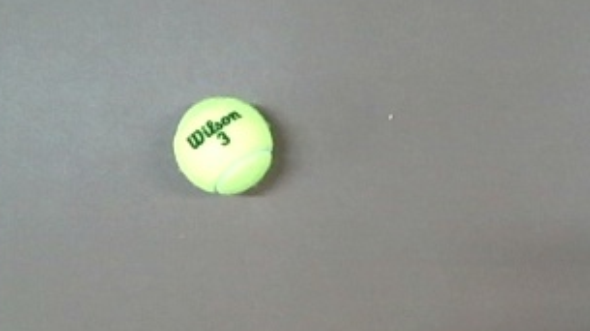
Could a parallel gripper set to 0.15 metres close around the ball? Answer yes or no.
yes
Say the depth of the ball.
Roughly 0.507 metres.
